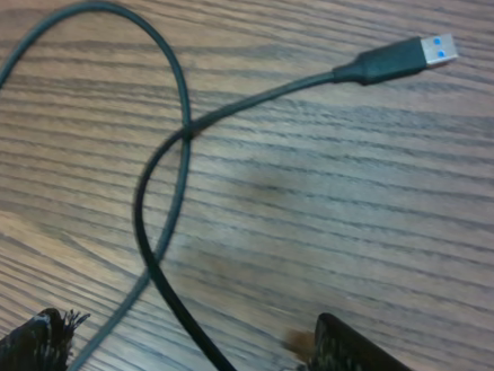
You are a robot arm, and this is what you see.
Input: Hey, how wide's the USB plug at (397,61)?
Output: Roughly 0.6 in
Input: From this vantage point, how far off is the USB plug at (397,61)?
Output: Roughly 6.2 in
